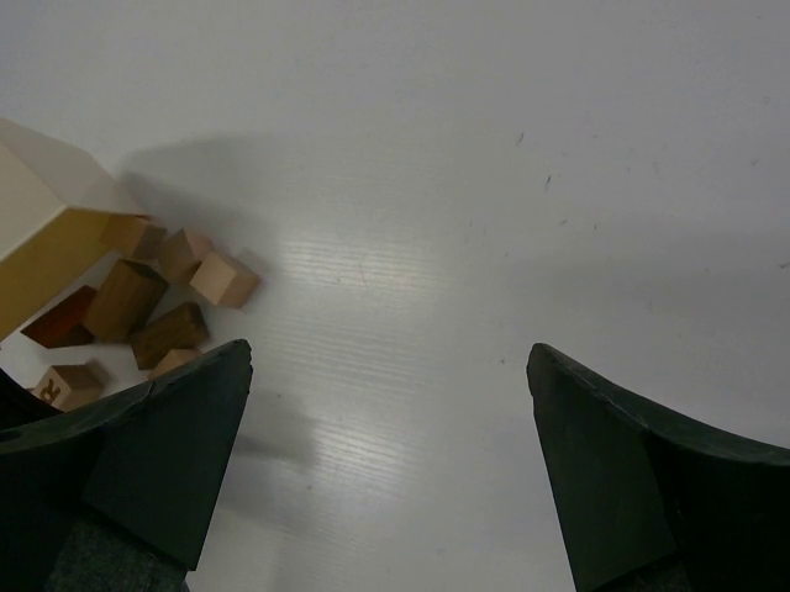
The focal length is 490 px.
Depth-wise, along the approach, the reddish wood block at (224, 280) lies in front of the fingers by 0.15 m.
To grasp the reddish wood block at (224, 280), the jaws have to slide left.
